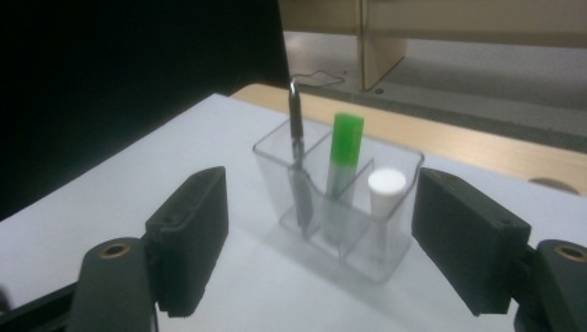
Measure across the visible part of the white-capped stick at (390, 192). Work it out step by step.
True span ~ 2.4 cm
Endpoints: (370, 192), (404, 192)
Apparent span = 404 - 370 = 34 px
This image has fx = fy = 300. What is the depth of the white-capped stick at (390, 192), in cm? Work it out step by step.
Depth = focal length * true span / apparent span = 300 * 2.4 / 34 = 21.2 cm
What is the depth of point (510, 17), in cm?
127.4
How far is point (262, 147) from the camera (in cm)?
26.9
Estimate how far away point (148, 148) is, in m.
0.488
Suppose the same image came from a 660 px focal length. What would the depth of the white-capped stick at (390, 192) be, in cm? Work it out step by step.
Depth = focal length * true span / apparent span = 660 * 2.4 / 34 = 46.6 cm
